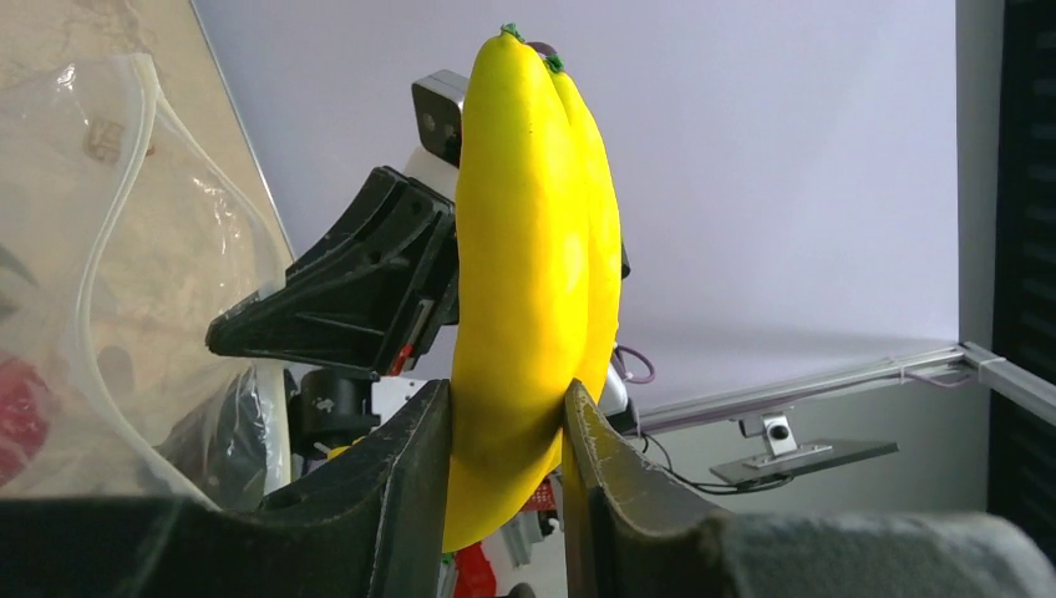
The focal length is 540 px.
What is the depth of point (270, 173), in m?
0.791
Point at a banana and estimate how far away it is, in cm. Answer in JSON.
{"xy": [522, 224], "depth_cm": 12.2}
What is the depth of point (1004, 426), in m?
2.534
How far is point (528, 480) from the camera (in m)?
0.145
